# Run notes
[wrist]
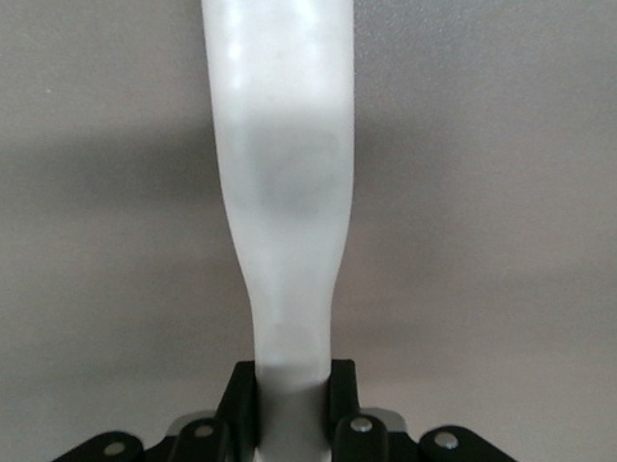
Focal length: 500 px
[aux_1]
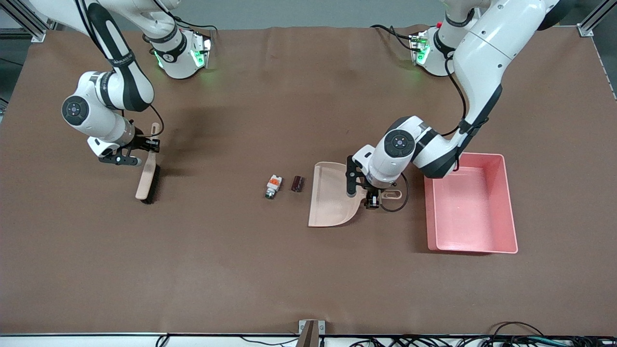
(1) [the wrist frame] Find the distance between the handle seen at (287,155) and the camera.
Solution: 13.3 cm
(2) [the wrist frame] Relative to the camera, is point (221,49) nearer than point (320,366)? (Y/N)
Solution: Y
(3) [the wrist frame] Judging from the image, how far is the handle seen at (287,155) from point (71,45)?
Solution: 10.0 cm
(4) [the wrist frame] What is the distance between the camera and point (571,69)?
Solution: 16.9 cm
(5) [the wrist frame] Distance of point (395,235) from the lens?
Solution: 19.3 cm
